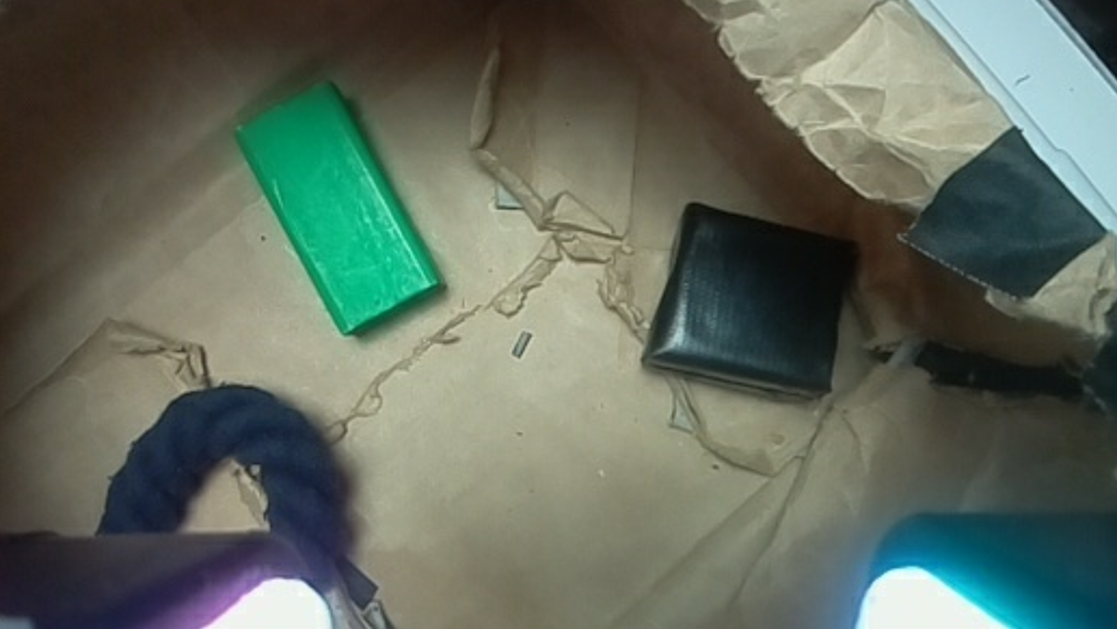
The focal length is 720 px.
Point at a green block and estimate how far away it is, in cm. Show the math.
Location: (346, 223)
Opposite edges: (282, 105), (394, 310)
Apparent size = √((394 − 282)² + (310 − 105)²) = 234 px
Actual size ≈ 6.5 cm
Depth = focal length × actual size / apparent size = 720 × 6.5 / 234 = 20.0 cm
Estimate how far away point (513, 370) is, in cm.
20.8
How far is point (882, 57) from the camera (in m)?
0.11
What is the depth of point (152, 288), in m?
0.20
